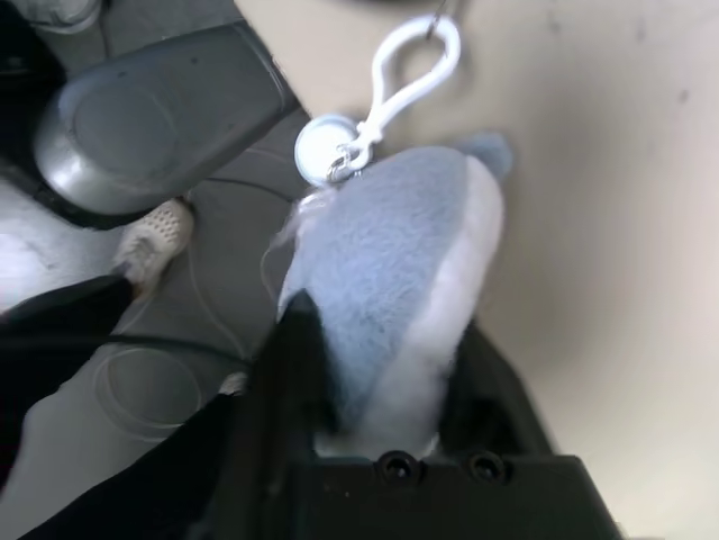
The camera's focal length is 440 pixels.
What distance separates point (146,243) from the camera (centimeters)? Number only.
74.4

